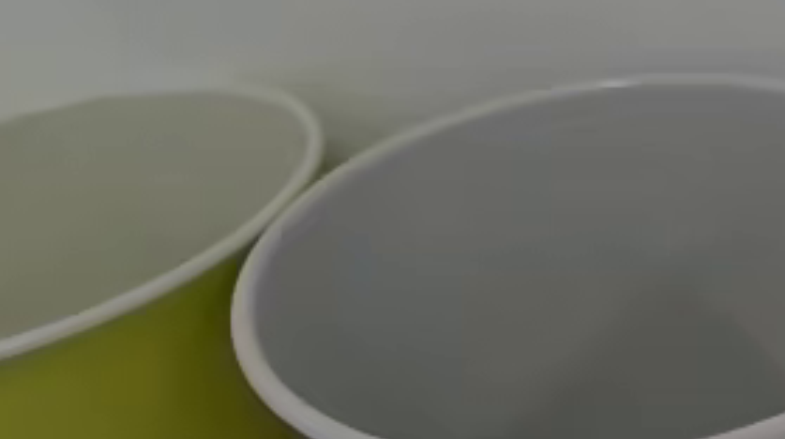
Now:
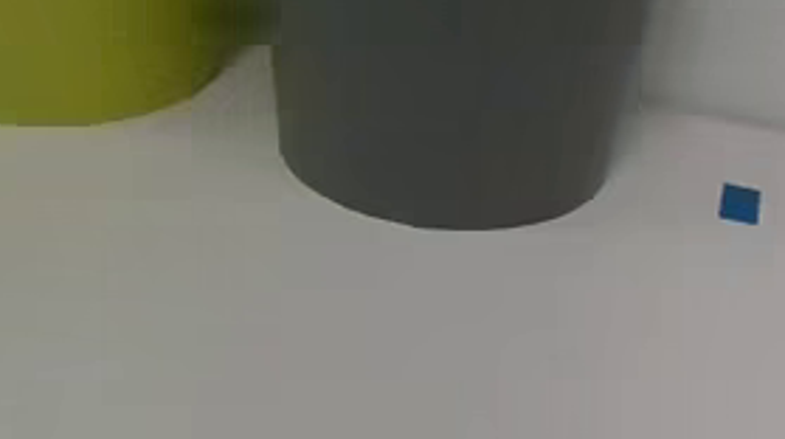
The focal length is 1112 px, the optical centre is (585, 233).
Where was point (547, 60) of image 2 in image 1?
out of view
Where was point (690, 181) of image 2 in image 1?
out of view
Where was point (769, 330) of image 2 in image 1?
out of view
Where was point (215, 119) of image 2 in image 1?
out of view
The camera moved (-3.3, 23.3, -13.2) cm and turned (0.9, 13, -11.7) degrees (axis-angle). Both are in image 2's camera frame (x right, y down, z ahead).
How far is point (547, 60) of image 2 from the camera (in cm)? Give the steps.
In image 1: out of view, so can't triangulate
Estimated depth ≈ 44.4 cm
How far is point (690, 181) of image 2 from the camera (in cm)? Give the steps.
In image 1: out of view, so can't triangulate
Estimated depth ≈ 55.6 cm
